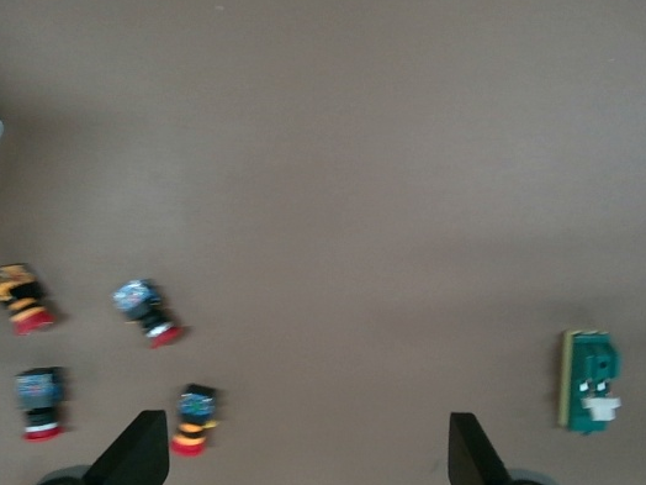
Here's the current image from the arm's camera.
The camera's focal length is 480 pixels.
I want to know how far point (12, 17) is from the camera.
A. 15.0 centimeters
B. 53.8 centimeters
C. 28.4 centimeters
B.

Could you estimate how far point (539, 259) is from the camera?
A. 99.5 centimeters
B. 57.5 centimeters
B.

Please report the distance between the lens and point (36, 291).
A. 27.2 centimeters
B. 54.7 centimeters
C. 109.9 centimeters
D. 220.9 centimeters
B.

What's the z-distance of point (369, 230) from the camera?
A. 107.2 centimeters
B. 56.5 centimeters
B.

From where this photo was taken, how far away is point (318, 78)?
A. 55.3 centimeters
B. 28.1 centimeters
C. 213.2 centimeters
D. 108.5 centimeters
A.

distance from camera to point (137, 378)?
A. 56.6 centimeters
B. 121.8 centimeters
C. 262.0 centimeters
A.

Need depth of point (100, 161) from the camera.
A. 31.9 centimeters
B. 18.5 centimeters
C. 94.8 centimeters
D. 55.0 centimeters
D.

